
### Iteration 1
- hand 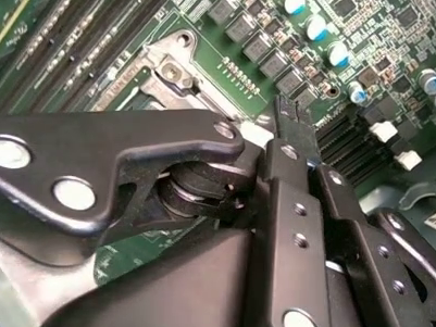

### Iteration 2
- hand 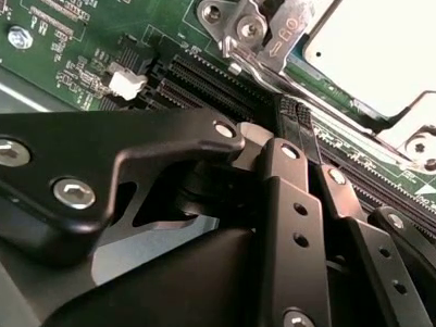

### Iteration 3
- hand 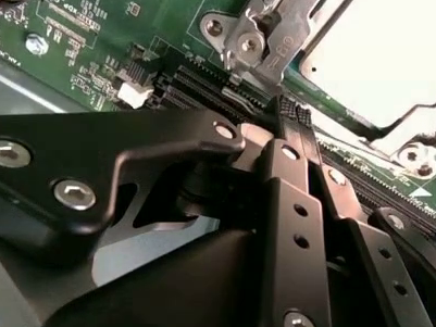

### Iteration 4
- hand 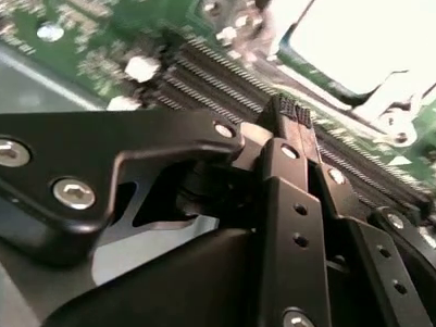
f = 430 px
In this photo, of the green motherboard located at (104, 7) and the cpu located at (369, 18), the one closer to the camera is the cpu.
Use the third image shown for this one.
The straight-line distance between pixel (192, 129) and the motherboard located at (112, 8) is 6.6 cm.
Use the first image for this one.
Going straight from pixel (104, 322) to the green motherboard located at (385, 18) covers 17.2 cm.
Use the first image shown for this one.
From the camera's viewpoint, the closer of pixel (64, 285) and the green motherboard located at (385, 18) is pixel (64, 285).
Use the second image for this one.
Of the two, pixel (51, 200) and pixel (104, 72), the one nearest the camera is pixel (51, 200).
